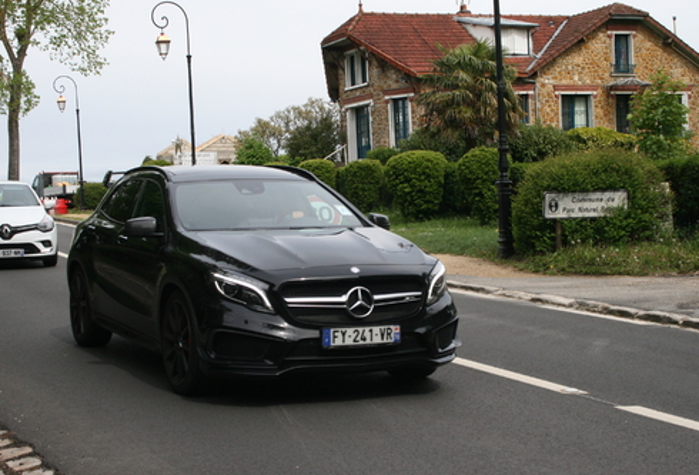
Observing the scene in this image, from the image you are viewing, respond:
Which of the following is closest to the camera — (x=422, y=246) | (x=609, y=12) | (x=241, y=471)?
(x=241, y=471)

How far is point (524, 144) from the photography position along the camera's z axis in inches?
1322

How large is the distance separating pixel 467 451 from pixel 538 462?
43 centimetres

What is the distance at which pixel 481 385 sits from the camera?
7559mm

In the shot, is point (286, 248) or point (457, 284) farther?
point (457, 284)

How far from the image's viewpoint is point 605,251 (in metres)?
16.1

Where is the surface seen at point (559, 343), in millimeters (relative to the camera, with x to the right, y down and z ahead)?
(1967, 987, 9609)

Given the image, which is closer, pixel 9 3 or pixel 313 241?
pixel 313 241

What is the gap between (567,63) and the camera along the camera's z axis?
1822 inches

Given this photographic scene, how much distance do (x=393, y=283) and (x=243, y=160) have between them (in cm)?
5867

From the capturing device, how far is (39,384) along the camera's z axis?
7.91m

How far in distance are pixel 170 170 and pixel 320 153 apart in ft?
199

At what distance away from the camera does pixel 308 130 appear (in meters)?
71.3

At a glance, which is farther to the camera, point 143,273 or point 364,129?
point 364,129

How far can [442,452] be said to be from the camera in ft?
18.6

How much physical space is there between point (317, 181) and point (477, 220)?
1761 centimetres

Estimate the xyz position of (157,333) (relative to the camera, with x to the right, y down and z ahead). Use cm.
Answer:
(-141, 70, 761)

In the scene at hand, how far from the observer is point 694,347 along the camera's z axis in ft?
30.6

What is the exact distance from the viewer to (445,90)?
36040mm

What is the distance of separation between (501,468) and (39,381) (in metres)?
4.17

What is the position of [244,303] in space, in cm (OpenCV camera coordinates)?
(-68, 42, 666)

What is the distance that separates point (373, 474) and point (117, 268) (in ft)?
13.2

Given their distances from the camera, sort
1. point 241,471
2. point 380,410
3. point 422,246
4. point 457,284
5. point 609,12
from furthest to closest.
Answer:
point 609,12 → point 422,246 → point 457,284 → point 380,410 → point 241,471
